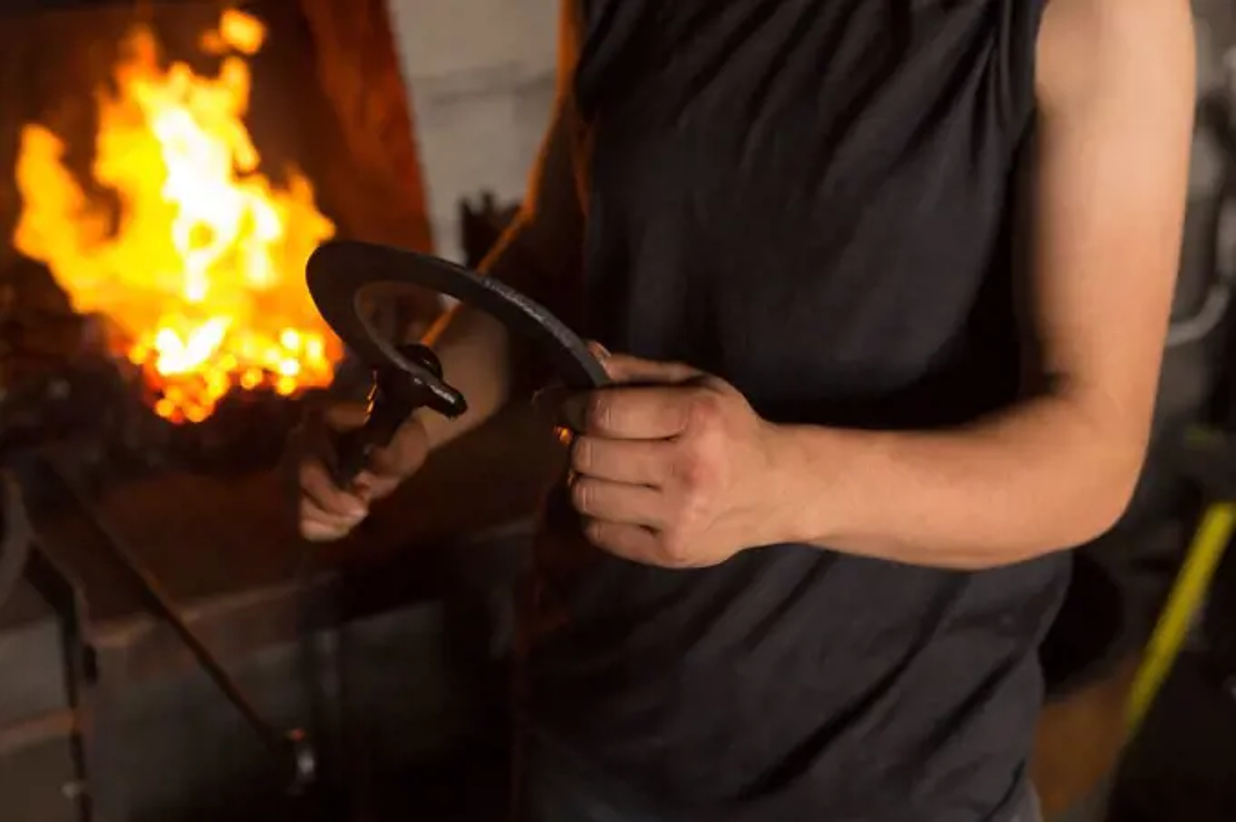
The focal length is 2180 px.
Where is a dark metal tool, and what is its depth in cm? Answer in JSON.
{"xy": [418, 362], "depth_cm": 144.3}
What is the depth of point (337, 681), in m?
2.225
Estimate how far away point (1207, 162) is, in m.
2.828
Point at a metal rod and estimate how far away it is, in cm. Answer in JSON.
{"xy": [189, 637], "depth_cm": 205.3}
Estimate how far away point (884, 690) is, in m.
1.472
